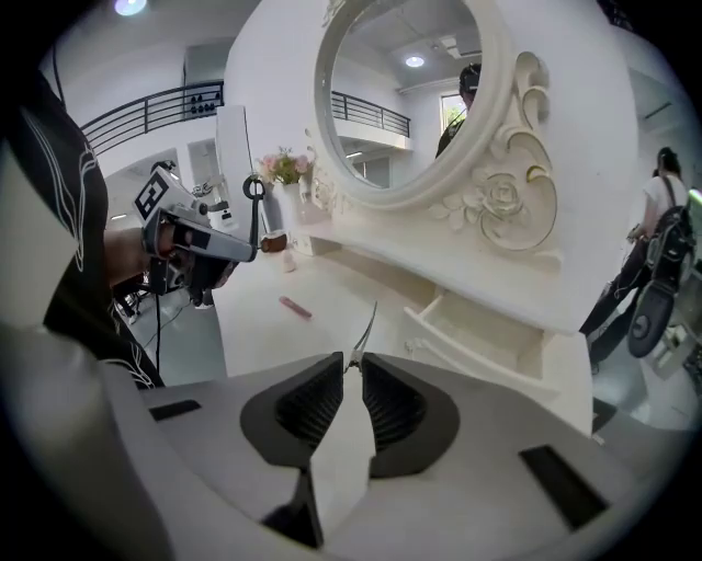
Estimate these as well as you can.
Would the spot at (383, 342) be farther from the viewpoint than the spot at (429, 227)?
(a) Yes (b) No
b
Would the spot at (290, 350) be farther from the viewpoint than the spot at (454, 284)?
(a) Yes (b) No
a
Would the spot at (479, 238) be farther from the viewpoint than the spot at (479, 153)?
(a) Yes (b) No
a
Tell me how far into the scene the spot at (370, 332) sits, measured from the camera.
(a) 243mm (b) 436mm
a
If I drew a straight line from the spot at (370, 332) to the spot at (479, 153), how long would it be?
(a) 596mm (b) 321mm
b
